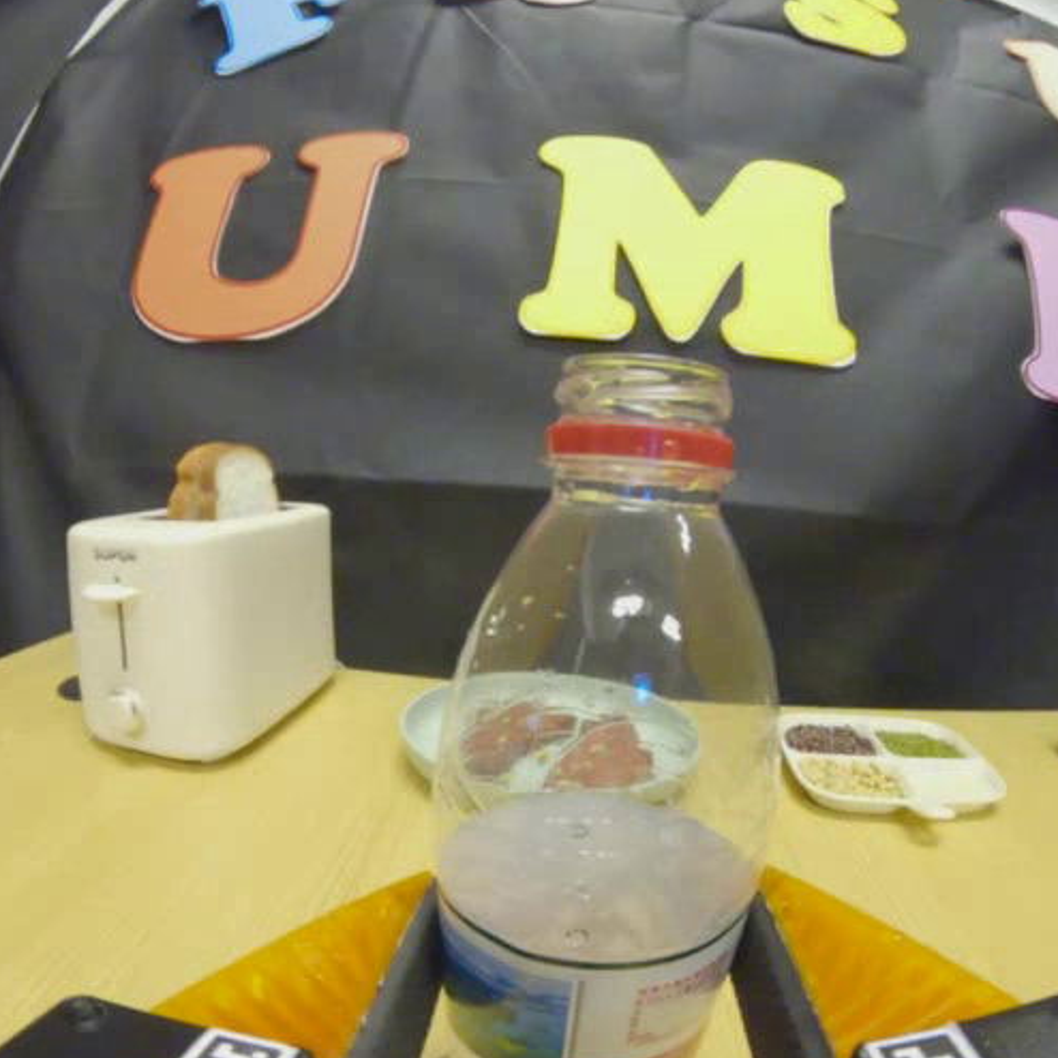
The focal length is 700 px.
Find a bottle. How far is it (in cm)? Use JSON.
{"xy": [605, 823], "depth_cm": 10.0}
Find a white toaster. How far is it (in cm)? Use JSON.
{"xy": [198, 630], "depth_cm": 36.2}
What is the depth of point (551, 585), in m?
0.11
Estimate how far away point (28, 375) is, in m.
0.59
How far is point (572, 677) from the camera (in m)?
0.10
